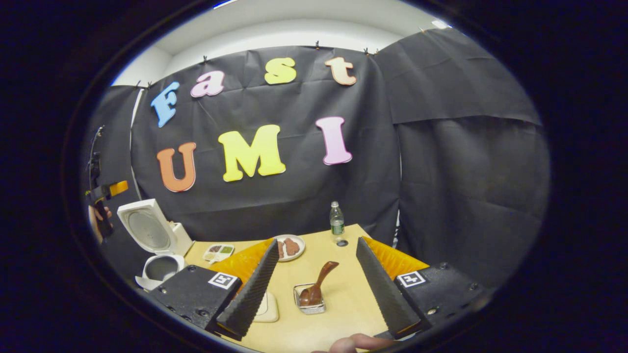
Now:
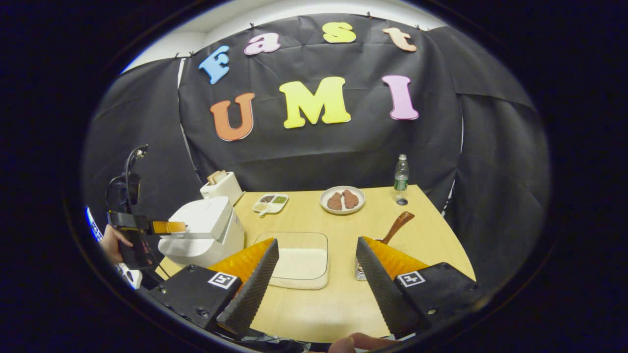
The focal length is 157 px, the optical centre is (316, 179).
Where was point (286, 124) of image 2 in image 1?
[225, 178]
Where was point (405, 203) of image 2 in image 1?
[345, 243]
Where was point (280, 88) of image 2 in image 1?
[219, 138]
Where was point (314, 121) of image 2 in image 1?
[251, 174]
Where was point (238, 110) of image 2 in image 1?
[181, 160]
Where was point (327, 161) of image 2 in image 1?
[266, 211]
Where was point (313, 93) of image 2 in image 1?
[249, 144]
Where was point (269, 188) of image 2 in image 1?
[216, 238]
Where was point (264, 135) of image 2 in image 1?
[206, 187]
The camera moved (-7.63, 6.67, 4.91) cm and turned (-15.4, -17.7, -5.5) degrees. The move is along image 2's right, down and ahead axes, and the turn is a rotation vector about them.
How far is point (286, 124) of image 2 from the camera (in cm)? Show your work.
In image 1: (225, 178)
Lens distortion: too large to triangulate
Depth ~ 80.3 cm
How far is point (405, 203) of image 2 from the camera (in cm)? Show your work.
In image 1: (345, 243)
Lens distortion: too large to triangulate
Depth ~ 60.0 cm
